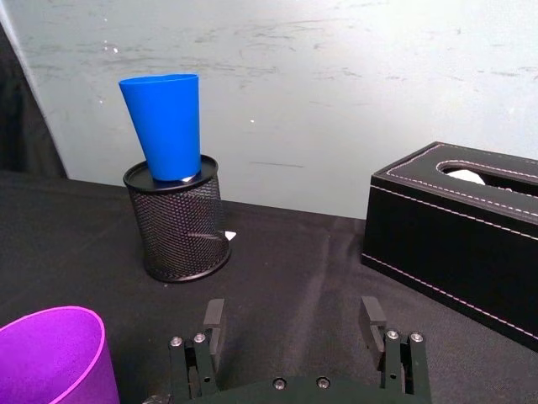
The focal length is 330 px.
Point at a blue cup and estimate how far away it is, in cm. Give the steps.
Position in the image: (161, 103)
Edge pixels: (134, 128), (198, 126)
Span in pixels = sqrt((198 - 134)^2 + (128 - 126)^2) = 64 px
Real span ≈ 5.1 cm
Distance from the camera = focal length * real span / span in pixels = 330 * 5.1 / 64 = 26.3 cm
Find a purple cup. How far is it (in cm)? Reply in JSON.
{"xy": [55, 357], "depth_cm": 17.9}
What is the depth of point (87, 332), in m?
0.178
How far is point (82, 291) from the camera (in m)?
0.306
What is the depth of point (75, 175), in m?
0.982
